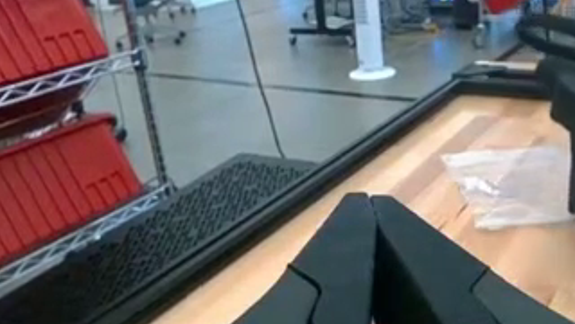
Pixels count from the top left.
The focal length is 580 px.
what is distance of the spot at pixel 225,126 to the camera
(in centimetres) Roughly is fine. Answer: It's about 272 centimetres away.
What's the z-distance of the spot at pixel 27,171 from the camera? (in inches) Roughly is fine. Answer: Looks like 49 inches.
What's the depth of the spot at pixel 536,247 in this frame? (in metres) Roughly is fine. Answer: The depth is 0.40 metres.
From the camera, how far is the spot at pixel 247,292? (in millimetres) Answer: 413 millimetres, roughly.
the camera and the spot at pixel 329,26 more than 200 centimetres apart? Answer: Yes
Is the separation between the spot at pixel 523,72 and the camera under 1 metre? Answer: Yes
